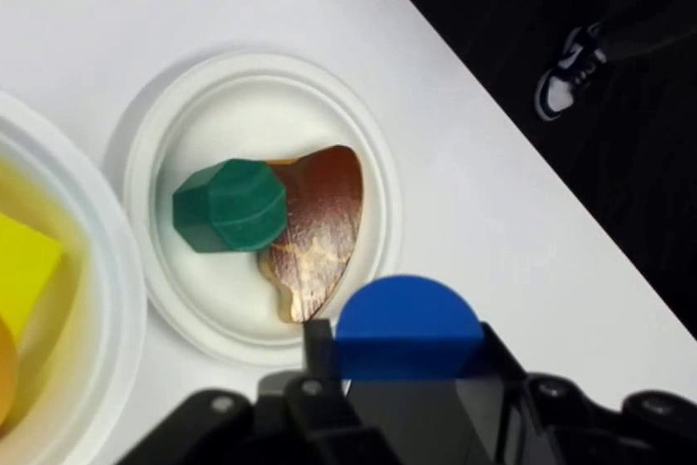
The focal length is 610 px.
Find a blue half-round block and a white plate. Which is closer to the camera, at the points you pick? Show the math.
Blue half-round block: pixel (409, 319), depth ≈ 15.7 cm
White plate: pixel (217, 300), depth ≈ 29.0 cm
Depths: 15.7 < 29.0
Closer: blue half-round block
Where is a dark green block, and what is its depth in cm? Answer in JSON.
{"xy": [234, 207], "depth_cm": 25.0}
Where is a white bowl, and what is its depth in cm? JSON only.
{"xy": [120, 325], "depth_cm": 21.7}
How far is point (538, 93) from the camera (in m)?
1.53
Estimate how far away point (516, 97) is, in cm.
149.3
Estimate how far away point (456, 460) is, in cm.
36.6
